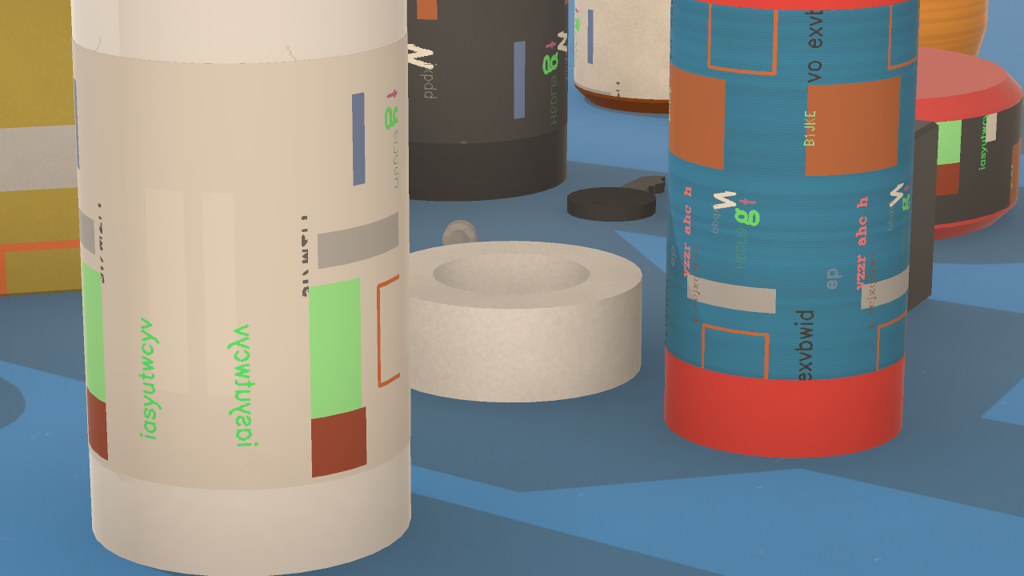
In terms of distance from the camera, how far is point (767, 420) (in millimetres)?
510

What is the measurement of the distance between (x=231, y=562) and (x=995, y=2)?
0.609m

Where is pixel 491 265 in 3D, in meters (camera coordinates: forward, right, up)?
(0.579, -0.004, 0.005)

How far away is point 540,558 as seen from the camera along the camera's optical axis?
462 millimetres

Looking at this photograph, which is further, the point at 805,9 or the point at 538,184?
the point at 538,184

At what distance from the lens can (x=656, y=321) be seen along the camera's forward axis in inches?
23.58

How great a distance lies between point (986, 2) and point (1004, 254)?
0.156 metres

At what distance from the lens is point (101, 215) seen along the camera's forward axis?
17.62 inches

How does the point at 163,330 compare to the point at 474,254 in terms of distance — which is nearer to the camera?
the point at 163,330

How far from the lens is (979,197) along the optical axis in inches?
26.24

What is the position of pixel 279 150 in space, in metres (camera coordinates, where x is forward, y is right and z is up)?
(0.435, -0.036, 0.022)

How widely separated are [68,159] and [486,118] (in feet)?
0.419

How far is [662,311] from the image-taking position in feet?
1.989

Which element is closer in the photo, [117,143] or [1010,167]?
[117,143]

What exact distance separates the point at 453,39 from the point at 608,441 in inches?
7.80

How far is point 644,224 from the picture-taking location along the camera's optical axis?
0.682 meters

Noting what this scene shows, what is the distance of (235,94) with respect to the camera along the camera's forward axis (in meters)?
0.432
